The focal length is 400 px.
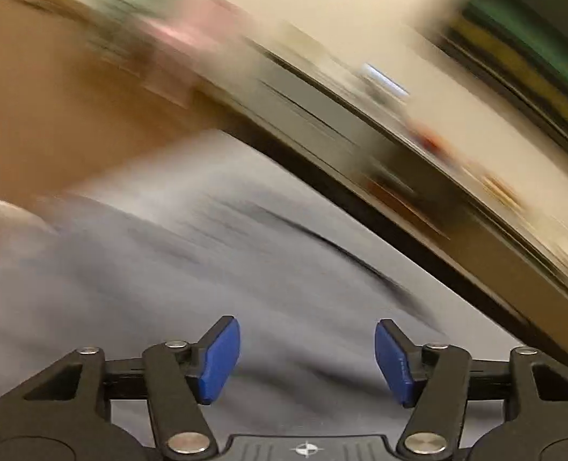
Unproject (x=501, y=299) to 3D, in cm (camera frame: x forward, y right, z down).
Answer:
(162.3, 97.4, 31.2)

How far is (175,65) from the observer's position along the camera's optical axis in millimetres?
1885

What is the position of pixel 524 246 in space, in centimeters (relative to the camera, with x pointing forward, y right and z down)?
(153.1, 103.0, 6.6)

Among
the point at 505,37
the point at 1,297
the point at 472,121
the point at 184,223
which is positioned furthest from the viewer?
the point at 472,121

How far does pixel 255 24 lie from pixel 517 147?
148.8 centimetres

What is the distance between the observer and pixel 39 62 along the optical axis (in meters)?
1.60

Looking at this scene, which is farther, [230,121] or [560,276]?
[230,121]

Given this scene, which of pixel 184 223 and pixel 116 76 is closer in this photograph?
pixel 184 223

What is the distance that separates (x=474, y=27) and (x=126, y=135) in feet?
5.15

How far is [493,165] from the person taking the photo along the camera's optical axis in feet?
5.88

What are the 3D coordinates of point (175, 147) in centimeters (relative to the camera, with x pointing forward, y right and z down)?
(163.0, -45.4, -34.4)

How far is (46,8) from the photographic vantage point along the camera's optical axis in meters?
2.23

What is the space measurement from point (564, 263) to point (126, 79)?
2.43 m

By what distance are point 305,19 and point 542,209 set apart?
1.55m

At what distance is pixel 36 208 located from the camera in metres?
0.98

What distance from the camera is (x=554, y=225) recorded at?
5.648ft

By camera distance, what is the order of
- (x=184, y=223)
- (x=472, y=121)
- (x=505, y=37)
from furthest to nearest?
(x=472, y=121) > (x=505, y=37) > (x=184, y=223)

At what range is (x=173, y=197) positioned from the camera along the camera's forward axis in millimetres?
448

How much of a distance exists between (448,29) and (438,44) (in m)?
0.09

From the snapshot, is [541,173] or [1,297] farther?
[541,173]

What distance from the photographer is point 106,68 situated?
1908 millimetres

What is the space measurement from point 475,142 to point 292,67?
0.94 metres

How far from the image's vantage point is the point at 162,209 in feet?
1.38
